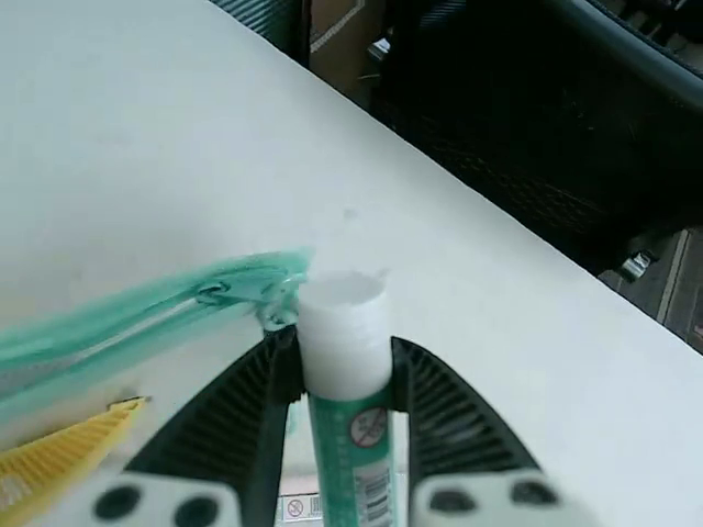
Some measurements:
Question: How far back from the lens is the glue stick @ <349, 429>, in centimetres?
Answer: about 12.8 centimeters

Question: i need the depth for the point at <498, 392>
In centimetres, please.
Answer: about 42.9 centimeters

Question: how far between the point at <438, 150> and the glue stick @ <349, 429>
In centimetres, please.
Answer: about 61.9 centimeters

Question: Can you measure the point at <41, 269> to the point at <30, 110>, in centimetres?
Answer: about 15.8 centimeters

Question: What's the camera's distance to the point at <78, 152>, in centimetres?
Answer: about 42.7 centimeters

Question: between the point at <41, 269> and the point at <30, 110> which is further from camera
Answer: the point at <30, 110>

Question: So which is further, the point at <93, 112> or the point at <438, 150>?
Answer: the point at <438, 150>

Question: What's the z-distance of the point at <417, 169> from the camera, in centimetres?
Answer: about 51.8 centimeters

